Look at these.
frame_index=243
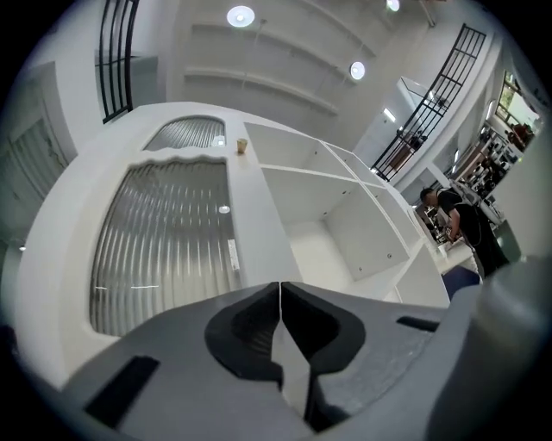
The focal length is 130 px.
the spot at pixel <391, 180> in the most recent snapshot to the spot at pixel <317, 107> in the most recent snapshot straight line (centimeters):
354.9
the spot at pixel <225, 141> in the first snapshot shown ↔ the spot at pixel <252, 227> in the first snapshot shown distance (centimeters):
21.0
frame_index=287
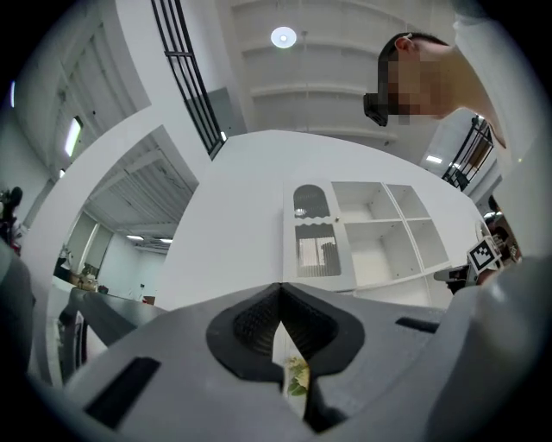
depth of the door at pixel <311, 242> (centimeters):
57.8
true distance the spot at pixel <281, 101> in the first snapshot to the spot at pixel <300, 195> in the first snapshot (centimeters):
492.5
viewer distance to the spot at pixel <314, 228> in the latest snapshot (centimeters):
61.3
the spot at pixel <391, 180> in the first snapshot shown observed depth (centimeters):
289.3
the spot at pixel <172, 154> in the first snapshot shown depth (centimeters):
17.9
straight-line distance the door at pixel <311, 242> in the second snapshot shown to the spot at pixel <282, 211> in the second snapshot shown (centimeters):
46.9
